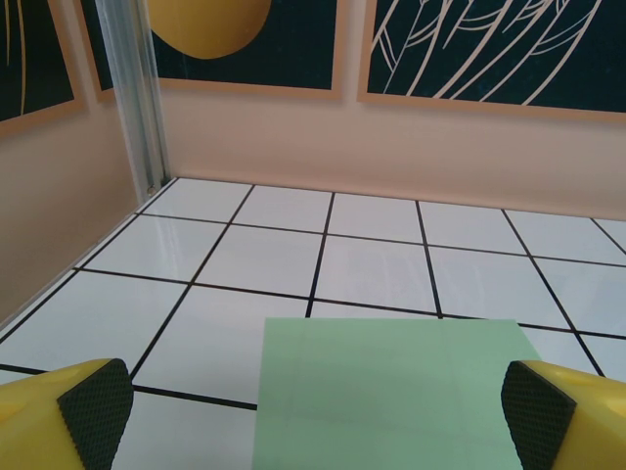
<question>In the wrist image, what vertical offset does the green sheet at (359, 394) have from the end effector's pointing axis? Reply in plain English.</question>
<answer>For the arm to point straight at the green sheet, its up/down shift in the gripper's own frame is 12 cm down.</answer>
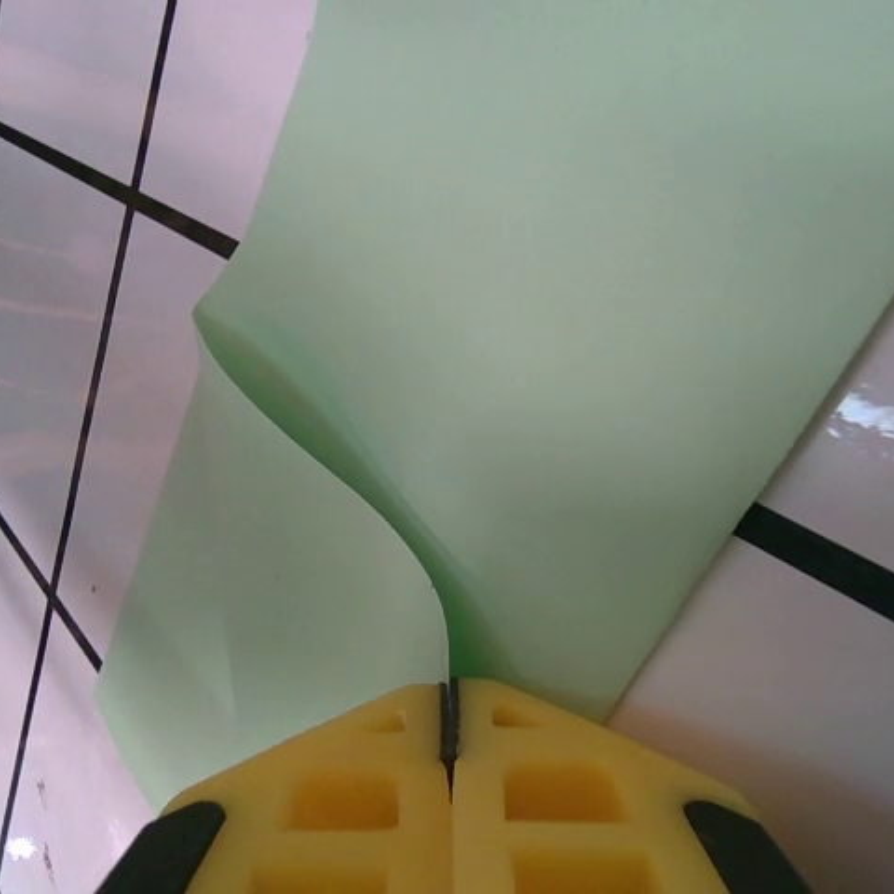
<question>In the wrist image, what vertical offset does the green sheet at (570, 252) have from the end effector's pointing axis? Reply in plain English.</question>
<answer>For the arm to point straight at the green sheet at (570, 252), its up/down shift in the gripper's own frame is 6 cm up.</answer>
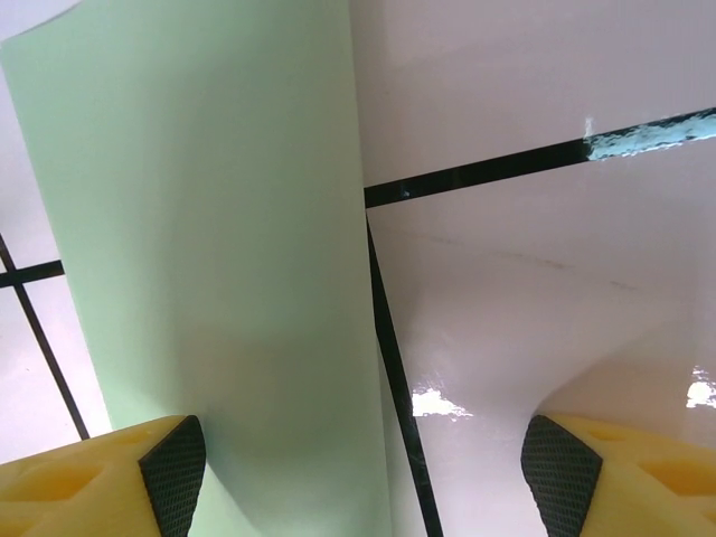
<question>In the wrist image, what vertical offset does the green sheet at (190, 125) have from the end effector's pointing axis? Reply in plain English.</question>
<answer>For the arm to point straight at the green sheet, its up/down shift in the gripper's own frame is 6 cm up.</answer>
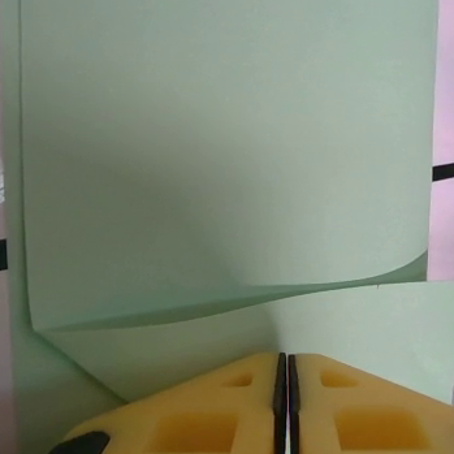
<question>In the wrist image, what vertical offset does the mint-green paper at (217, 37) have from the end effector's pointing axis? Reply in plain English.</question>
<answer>For the arm to point straight at the mint-green paper, its up/down shift in the gripper's own frame is 6 cm up.</answer>
